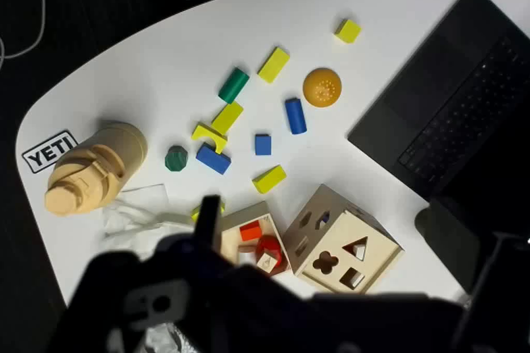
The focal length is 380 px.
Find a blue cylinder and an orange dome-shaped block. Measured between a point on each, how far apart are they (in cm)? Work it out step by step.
Blue cylinder: pixel (293, 103), depth ≈ 68.8 cm
Orange dome-shaped block: pixel (321, 81), depth ≈ 69.3 cm
Offset in the image plane ≈ 6.6 cm
Depth offset = 69.3 − 68.8 = 0.5 cm
Straight-line distance = √(offset in the image plane² + depth offset²) = √(6.6² + 0.5²) = 6.6 cm
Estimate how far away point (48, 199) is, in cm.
46.9
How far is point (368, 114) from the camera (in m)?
0.72
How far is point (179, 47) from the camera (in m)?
0.68
